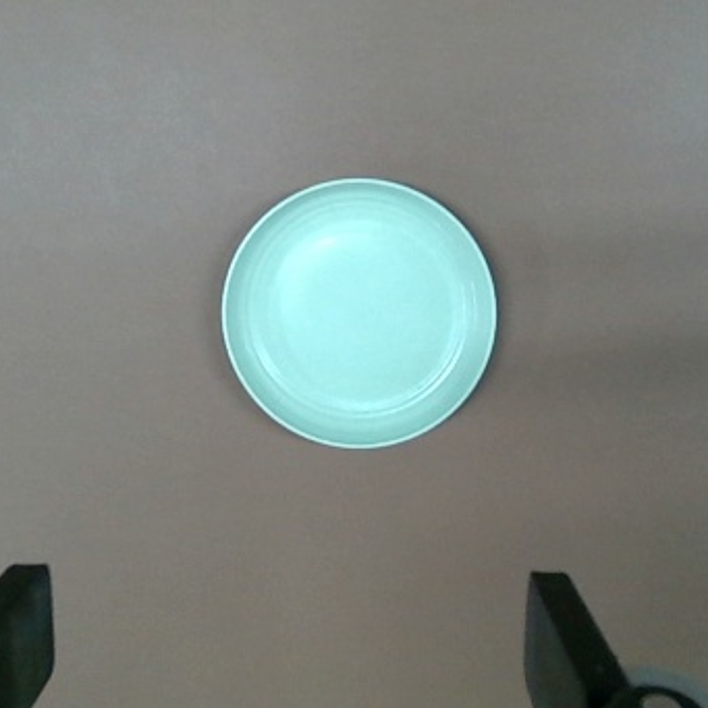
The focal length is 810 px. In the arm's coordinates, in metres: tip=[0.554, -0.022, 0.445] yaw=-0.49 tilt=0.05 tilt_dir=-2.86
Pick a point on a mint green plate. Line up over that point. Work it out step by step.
Mint green plate: at (358, 304)
Where the gripper would land: (352, 316)
Gap right in the picture ≈ 0.005 m
Gap up in the picture ≈ 0.010 m
Picture right, in the arm's axes = (cos(yaw), sin(yaw)) = (cos(-0.49), sin(-0.49)) = (0.882, -0.471)
Picture up, in the arm's axes = (-sin(yaw), cos(yaw)) = (0.471, 0.882)
Move = gap right × picture right + gap up × picture up = 0.005 × (0.882, -0.471) + 0.010 × (0.471, 0.882) = (0.009, 0.006) m
Target = tip + move = (0.554, -0.022) + (0.009, 0.006) = (0.563, -0.016) m
Distance to move = √(0.009² + 0.006²) = 0.011 m
Lined up to begin with (within 0.02 m)? 0.011 < 0.02, so yes
